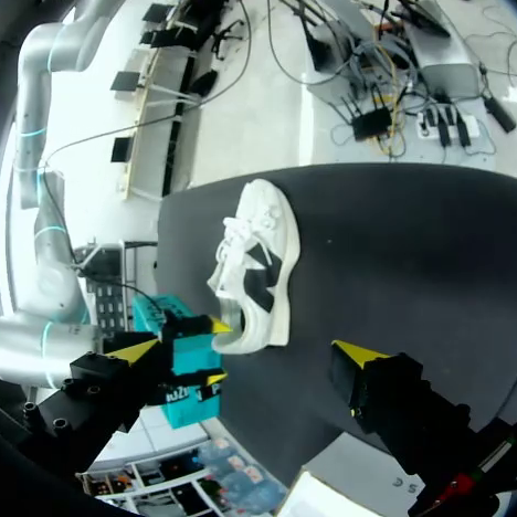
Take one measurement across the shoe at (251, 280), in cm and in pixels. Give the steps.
Real size ~ 27.7 cm
Edges: (242, 353), (265, 181)
Apparent size = sqrt((265 - 242)**2 + (353 - 181)**2) = 174 px
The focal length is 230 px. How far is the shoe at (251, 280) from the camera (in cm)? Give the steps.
Depth = focal length * real size / apparent size = 230 * 27.7 / 174 = 36.6 cm
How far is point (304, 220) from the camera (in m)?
0.35
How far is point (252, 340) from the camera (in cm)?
34.4
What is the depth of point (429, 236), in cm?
20.2
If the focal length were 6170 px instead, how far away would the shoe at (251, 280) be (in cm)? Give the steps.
Depth = focal length * real size / apparent size = 6170 * 27.7 / 174 = 982.2 cm
